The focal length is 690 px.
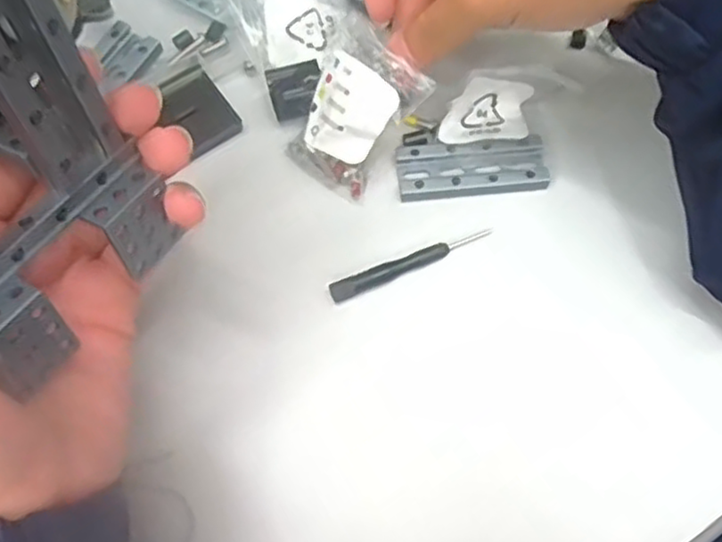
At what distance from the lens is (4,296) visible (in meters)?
0.18

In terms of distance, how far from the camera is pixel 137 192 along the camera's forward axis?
0.661 ft

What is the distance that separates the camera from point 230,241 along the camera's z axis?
292 millimetres

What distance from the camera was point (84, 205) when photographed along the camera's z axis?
0.642 feet

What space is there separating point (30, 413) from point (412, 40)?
188mm

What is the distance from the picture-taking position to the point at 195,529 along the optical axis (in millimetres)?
244

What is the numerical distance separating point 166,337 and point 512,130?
171 millimetres

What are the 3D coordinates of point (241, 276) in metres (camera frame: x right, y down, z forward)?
(-0.050, 0.002, 0.286)

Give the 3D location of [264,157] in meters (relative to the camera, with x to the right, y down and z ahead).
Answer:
(-0.043, -0.051, 0.307)

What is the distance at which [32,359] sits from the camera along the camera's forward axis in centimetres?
18.5

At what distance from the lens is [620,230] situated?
290 millimetres

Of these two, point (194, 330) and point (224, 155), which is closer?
point (194, 330)

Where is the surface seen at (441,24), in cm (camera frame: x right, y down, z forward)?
(2.9, -8.8, 24.7)

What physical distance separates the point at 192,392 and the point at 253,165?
0.340ft

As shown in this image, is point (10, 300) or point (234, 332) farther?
point (234, 332)

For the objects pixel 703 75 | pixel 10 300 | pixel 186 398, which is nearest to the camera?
pixel 10 300

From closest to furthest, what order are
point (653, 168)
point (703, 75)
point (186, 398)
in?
point (703, 75), point (186, 398), point (653, 168)

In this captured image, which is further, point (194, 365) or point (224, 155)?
point (224, 155)

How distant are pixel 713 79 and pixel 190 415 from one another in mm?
215

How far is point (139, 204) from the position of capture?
0.662 feet

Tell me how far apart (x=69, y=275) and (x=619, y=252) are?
21.1 cm

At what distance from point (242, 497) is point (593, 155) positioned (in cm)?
20.6

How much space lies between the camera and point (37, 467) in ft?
0.60
